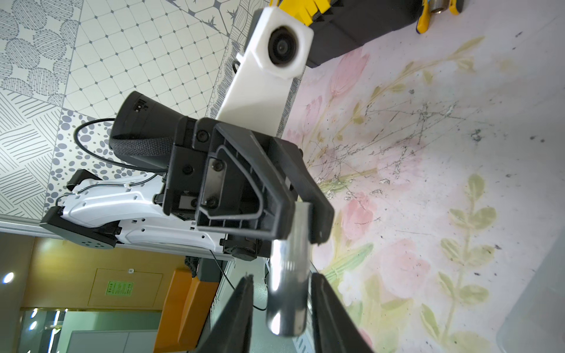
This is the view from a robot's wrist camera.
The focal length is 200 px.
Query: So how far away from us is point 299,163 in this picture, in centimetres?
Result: 11.6 cm
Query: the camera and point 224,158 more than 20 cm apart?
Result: No
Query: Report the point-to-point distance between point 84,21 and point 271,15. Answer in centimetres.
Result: 65.2 cm
